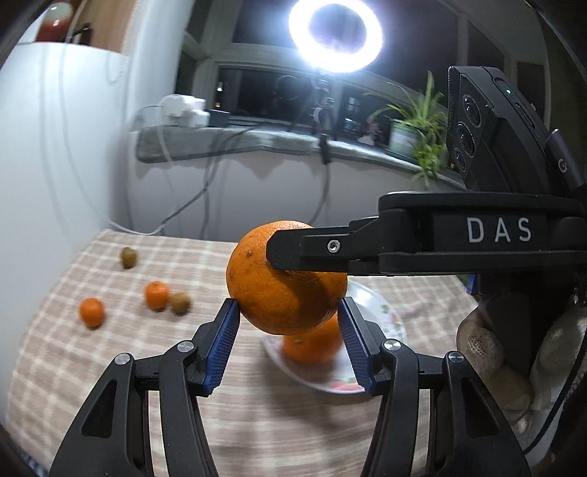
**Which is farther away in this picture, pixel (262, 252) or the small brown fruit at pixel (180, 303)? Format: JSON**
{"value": "small brown fruit at pixel (180, 303)"}

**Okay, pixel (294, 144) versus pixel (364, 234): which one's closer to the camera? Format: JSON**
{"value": "pixel (364, 234)"}

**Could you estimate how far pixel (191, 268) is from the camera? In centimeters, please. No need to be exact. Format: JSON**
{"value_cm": 33}

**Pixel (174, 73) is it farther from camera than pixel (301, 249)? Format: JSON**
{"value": true}

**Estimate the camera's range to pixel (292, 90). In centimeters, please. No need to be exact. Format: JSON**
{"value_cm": 103}

